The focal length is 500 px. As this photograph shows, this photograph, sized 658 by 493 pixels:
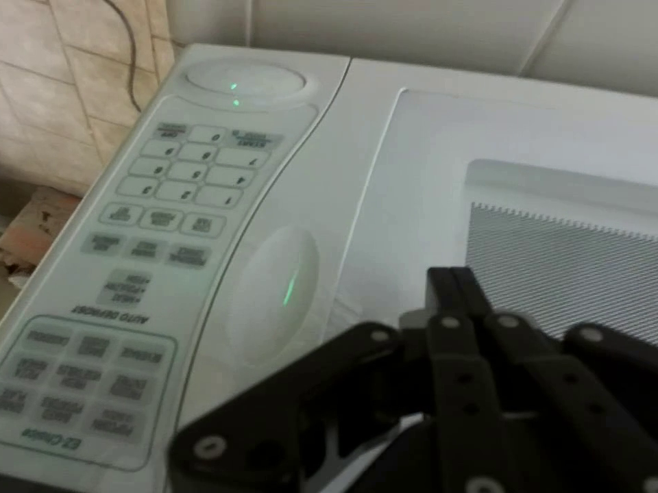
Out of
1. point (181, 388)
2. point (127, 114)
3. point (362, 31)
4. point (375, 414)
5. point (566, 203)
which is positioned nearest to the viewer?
point (375, 414)

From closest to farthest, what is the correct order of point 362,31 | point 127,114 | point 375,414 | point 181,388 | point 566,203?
1. point 375,414
2. point 181,388
3. point 566,203
4. point 362,31
5. point 127,114

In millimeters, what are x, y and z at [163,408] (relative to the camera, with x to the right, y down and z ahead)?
(-55, 54, 170)

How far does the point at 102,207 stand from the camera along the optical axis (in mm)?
223

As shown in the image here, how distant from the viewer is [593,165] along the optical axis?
227 millimetres

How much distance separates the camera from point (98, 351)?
0.184 meters

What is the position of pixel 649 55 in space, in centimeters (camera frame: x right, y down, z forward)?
(15.7, -9.4, 23.8)

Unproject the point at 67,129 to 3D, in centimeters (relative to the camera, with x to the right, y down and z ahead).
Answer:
(-101.3, -45.4, 201.9)

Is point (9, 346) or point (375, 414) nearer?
point (375, 414)

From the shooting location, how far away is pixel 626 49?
9.42 inches

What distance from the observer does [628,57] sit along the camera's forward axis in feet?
0.793

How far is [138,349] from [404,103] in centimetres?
16.3

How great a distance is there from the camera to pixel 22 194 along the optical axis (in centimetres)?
240.5

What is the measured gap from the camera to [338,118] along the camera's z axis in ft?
0.796

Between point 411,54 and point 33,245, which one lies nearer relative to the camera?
point 411,54

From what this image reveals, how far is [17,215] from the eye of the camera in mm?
2307

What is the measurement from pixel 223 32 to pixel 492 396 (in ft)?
0.888

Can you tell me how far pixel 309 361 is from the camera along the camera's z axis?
0.362ft

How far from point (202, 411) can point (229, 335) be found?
28 millimetres

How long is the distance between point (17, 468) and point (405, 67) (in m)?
0.236

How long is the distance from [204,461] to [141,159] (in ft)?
0.606

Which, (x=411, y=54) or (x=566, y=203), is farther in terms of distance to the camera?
(x=411, y=54)

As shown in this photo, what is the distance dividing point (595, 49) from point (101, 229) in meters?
0.246
